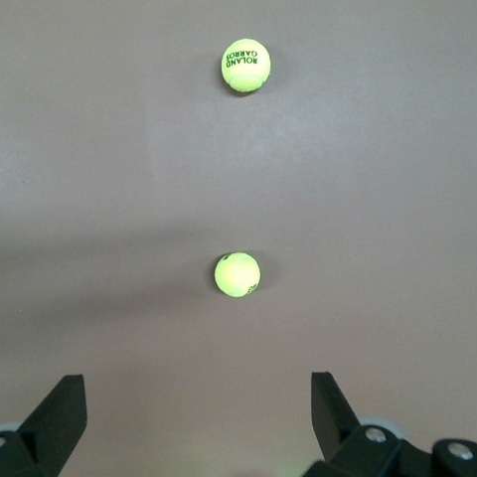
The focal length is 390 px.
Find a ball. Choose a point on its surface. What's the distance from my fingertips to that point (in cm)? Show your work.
Where the fingertips would meet: at (198, 380), depth ≈ 16.4 cm
Ball: at (246, 59), depth ≈ 51.6 cm
Ahead = object depth - fingertip depth = 51.6 - 16.4 = 35.2 cm
Right of the fingertips ≈ 4.2 cm
Down from the fingertips ≈ -30.4 cm
Straight-line distance = √(ahead² + right² + down²) = √(35.2² + 4.2² + (-30.4)²) = 46.7 cm
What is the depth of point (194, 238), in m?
0.611
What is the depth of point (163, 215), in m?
0.603
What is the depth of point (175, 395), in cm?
66.3
